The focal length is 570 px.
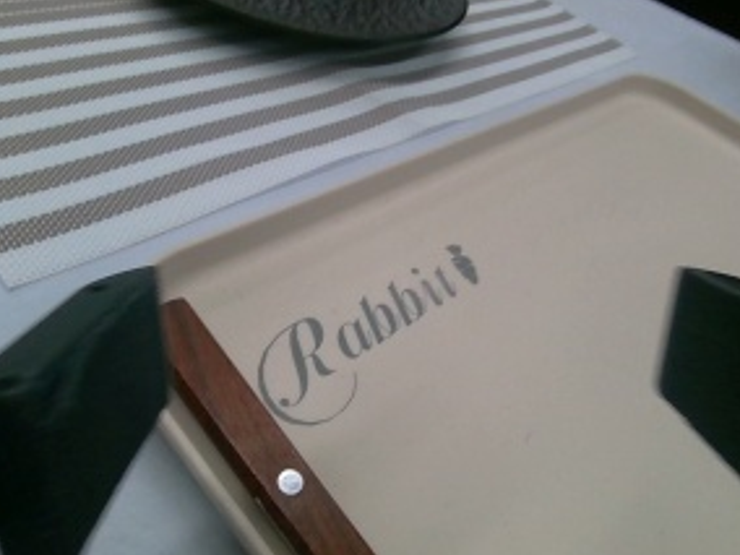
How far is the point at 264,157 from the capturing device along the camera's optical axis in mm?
234

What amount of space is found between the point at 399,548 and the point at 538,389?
0.235 feet

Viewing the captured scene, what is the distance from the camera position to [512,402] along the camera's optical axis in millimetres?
178

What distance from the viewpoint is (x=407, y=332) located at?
0.608 feet

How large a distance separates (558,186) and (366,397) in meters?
0.16

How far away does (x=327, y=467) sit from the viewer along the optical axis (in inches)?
5.81

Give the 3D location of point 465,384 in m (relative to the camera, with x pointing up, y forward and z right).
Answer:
(-0.033, 0.177, 0.030)

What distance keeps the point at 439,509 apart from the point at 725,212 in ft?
0.79

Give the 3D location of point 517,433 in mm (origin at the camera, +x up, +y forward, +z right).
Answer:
(-47, 170, 44)

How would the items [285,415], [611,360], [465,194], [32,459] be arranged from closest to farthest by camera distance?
[32,459] < [285,415] < [611,360] < [465,194]

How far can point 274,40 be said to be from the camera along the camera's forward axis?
0.31m

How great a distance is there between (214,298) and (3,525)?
114mm

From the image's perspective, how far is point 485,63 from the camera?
35.6cm

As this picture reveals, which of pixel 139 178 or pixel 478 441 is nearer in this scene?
pixel 478 441

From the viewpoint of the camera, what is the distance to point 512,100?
1.087 feet

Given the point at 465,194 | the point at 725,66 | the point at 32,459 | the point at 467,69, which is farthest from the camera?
the point at 725,66

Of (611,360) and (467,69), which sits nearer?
(611,360)

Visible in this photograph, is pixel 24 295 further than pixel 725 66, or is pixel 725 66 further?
pixel 725 66

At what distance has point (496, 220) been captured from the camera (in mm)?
240

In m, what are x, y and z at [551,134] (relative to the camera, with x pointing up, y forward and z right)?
(0.076, 0.305, 0.096)

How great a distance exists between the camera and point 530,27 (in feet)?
1.38

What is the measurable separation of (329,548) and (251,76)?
0.22 meters

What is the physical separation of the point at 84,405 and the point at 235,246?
11.9 centimetres
